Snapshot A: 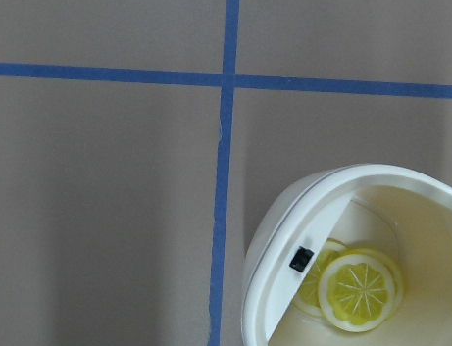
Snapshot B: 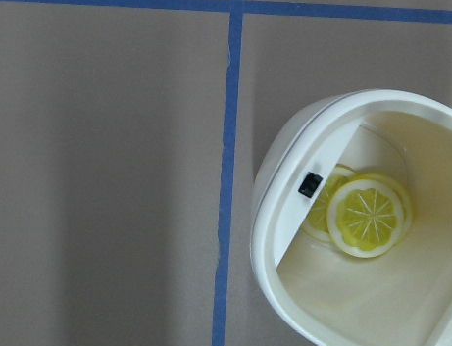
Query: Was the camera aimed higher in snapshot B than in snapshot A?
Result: no
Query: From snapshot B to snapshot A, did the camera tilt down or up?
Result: up
